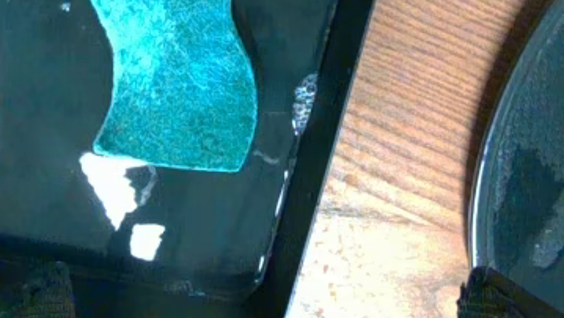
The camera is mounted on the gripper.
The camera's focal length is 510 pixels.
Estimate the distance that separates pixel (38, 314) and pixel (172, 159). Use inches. Around 5.5 in, point to point.
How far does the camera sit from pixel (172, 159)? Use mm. Somewhere near 222 mm.
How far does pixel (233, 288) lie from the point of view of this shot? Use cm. 27.4 cm, roughly.
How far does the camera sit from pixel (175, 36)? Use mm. Somewhere near 207 mm.
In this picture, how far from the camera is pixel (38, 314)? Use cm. It's roughly 8.3 cm from the lens.
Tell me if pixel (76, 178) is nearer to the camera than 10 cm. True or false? false
